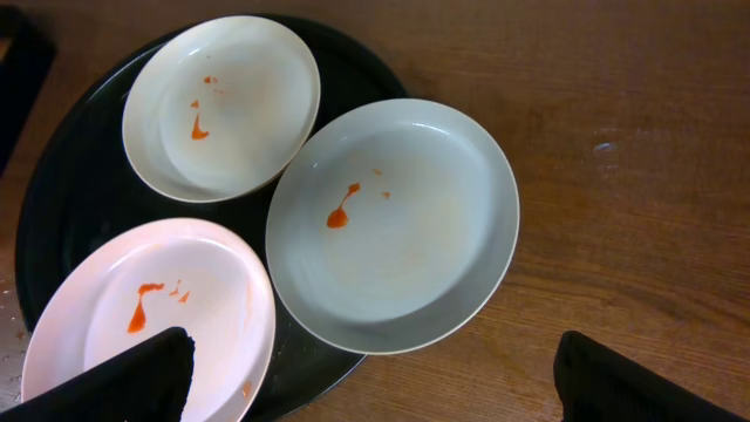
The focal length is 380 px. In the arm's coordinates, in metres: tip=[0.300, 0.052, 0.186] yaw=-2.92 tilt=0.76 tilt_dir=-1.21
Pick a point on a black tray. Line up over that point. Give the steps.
Black tray: pixel (70, 192)
Going straight down, the gripper lands at: (403, 342)
Gap right in the picture: about -0.314 m
Gap up in the picture: about 0.131 m
Picture right, in the arm's axes = (cos(yaw), sin(yaw)) = (cos(-2.92), sin(-2.92)) = (-0.976, -0.220)
Picture up, in the arm's axes = (-sin(yaw), cos(yaw)) = (0.220, -0.976)
Move = gap right * picture right + gap up * picture up = -0.314 * (-0.976, -0.220) + 0.131 * (0.220, -0.976) = (0.335, -0.059) m
Goal = tip + move = (0.300, 0.052) + (0.335, -0.059) = (0.635, -0.007) m
Distance to move = sqrt(0.335^2 + (-0.059)^2) = 0.340 m
Lined up before the move (within 0.02 m)? 0.340 >= 0.02, so no
